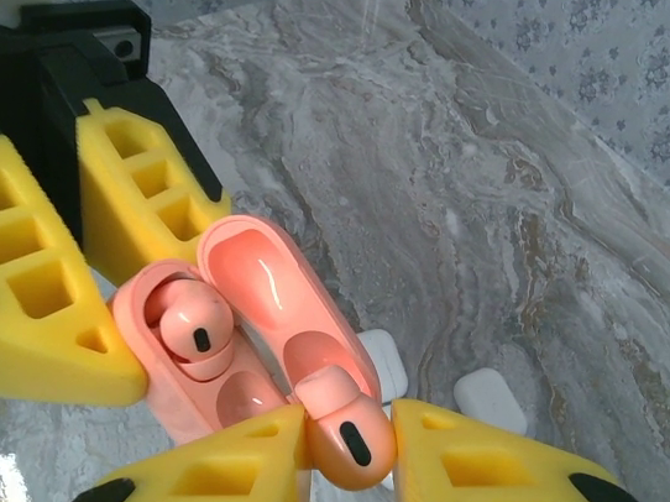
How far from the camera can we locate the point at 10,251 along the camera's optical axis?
10.3 cm

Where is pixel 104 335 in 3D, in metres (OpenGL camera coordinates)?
(-0.049, -0.018, -0.103)

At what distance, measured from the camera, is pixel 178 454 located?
2.83 inches

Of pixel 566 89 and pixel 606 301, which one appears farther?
pixel 566 89

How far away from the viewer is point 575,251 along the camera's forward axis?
1.613 feet

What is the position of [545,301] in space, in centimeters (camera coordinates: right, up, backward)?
(20.2, -4.8, -45.7)

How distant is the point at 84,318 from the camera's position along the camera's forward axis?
0.102 metres

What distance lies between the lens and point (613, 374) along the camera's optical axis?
16.64 inches

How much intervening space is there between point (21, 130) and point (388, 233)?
0.379 metres

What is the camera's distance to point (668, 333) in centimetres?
45.0

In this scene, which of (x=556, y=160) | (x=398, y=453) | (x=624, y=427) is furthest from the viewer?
(x=556, y=160)

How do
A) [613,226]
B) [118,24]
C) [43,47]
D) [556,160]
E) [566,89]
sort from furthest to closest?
[566,89], [556,160], [613,226], [118,24], [43,47]

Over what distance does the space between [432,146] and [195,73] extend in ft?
0.977

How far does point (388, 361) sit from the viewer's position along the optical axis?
38.9 centimetres

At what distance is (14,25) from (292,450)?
132mm

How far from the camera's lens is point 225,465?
7.2cm

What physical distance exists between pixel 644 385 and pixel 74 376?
0.466m

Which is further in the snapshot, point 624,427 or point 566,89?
point 566,89

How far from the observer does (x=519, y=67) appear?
2.212ft

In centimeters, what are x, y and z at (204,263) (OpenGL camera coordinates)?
(-2.9, -0.3, -11.0)

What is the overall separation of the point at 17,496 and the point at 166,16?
620 millimetres

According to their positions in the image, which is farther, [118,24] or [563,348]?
[563,348]

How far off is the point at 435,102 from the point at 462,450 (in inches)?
22.78
